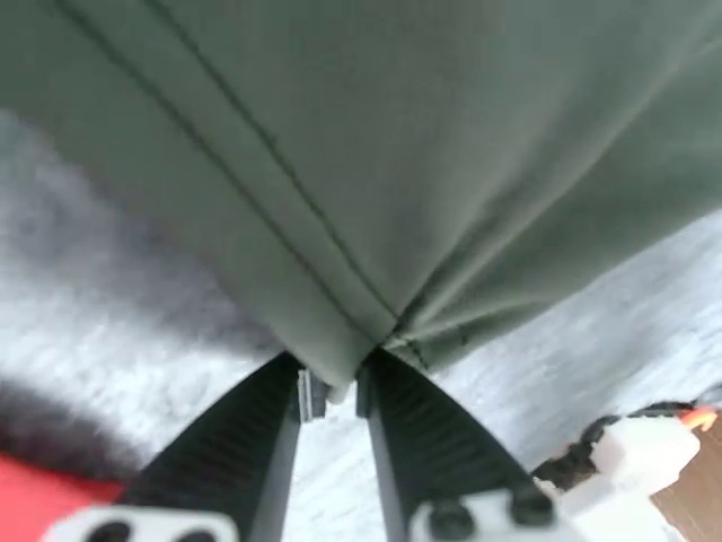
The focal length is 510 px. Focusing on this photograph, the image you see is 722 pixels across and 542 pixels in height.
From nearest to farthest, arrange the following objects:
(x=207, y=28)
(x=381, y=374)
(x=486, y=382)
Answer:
(x=207, y=28) → (x=381, y=374) → (x=486, y=382)

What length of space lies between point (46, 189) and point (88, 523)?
1.97 inches

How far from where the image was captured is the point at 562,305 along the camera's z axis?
15.1 cm

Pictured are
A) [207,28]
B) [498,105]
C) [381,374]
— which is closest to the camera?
[207,28]

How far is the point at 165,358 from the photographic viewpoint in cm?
11.3

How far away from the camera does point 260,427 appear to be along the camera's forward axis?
9.7 centimetres

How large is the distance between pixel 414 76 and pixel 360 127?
12 mm

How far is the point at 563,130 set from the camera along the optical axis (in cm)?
10.1

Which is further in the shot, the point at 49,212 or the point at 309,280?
the point at 309,280

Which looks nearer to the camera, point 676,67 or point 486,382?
point 676,67

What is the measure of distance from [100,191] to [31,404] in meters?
0.057

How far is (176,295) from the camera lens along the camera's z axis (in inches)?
4.03

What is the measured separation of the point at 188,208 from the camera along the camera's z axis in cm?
8.9

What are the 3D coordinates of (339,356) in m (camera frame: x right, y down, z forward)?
(-0.005, 0.020, 0.120)

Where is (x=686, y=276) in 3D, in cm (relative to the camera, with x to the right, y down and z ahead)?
(10.4, 0.1, 16.3)

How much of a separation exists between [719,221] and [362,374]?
114 millimetres

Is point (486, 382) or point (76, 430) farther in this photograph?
point (486, 382)

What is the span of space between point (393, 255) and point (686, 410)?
0.702 ft

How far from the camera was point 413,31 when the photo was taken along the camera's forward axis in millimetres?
80

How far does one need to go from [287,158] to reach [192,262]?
0.094 ft

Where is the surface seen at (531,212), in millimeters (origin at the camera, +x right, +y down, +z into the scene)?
(38, -13, 111)

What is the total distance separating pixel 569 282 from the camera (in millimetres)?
126

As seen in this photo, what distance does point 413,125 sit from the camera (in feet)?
0.298
